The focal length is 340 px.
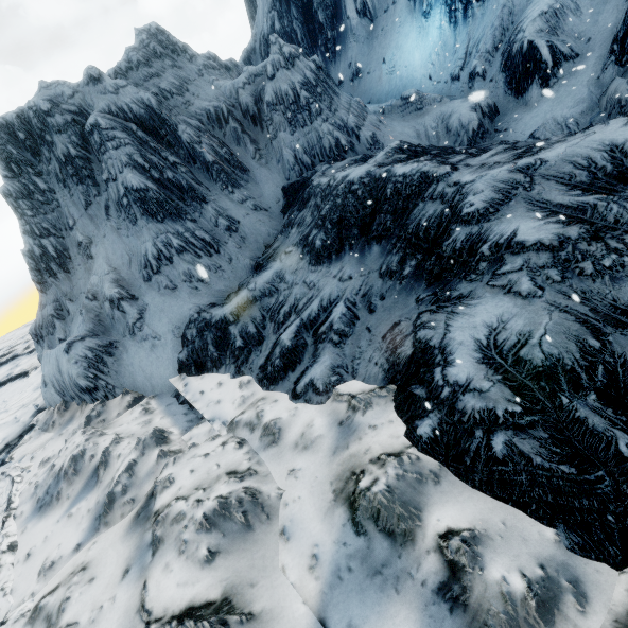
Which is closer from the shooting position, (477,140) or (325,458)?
(325,458)

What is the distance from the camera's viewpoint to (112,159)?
560 inches

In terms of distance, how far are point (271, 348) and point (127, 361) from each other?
6472 mm

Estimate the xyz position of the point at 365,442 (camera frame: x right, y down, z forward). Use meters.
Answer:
(0.98, 2.47, 6.47)

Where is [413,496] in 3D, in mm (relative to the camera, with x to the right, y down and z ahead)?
(1508, 2796, 5170)

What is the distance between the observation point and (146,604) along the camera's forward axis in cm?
547

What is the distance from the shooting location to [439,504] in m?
5.05

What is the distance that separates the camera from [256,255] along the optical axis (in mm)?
15083

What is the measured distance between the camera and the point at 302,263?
37.6 ft

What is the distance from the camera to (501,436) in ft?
16.1

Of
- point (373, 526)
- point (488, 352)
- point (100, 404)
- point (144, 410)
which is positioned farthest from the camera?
point (100, 404)

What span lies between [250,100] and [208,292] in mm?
10612

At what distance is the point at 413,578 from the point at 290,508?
245cm

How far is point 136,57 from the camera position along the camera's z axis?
17.2 metres

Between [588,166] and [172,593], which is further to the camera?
[588,166]

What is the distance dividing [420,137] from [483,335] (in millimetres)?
14374

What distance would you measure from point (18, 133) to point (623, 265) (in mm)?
21572

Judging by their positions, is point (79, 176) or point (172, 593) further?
point (79, 176)

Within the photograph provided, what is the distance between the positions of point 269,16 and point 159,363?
97.1 feet

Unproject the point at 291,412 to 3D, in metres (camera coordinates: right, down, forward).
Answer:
(-0.55, 2.35, 8.07)

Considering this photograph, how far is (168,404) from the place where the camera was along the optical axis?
1142 centimetres

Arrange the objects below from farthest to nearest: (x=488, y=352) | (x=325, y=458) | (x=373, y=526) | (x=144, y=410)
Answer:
(x=144, y=410) → (x=325, y=458) → (x=488, y=352) → (x=373, y=526)

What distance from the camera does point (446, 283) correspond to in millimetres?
7407
